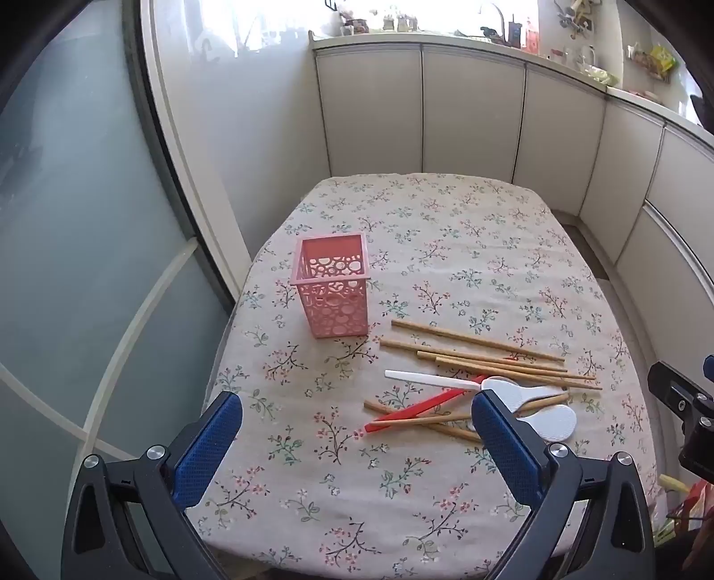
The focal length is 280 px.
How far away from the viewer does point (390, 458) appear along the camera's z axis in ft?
0.79

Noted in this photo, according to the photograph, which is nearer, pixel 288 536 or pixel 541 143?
pixel 288 536

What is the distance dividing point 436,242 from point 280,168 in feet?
1.74

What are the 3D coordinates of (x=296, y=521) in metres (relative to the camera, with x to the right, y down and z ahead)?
(-0.059, 0.198, 0.201)

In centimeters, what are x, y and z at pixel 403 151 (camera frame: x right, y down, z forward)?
(18.5, -67.0, 98.4)

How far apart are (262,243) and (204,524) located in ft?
2.12

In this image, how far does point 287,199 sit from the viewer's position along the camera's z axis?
2.564ft

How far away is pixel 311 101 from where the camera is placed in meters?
0.79

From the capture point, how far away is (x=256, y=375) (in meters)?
0.31

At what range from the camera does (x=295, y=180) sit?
0.81 m

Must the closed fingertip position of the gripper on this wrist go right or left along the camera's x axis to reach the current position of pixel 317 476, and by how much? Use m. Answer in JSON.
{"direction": "left", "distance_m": 0.040}

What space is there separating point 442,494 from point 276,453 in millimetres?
170

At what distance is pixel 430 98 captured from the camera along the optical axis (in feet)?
2.57

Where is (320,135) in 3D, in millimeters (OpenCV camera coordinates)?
(-155, -725, 944)

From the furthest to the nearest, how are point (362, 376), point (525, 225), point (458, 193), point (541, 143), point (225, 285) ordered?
point (541, 143)
point (458, 193)
point (525, 225)
point (225, 285)
point (362, 376)

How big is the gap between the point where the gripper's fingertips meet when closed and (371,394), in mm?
167

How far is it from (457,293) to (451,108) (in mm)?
894

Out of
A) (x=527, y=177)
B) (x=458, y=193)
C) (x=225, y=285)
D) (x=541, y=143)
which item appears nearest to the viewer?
(x=225, y=285)

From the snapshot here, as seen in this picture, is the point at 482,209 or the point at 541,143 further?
the point at 541,143

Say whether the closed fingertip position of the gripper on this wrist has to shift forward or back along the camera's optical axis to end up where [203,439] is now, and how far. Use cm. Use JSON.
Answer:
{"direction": "back", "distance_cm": 5.8}

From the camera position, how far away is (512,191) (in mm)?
579

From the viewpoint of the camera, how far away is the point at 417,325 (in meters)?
0.34

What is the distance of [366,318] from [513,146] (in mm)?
1067

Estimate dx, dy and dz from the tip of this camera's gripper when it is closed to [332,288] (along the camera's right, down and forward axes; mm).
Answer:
(-26, -59, 140)

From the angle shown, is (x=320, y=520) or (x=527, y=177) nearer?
(x=320, y=520)

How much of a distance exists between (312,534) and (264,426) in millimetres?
127

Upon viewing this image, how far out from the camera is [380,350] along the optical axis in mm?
323
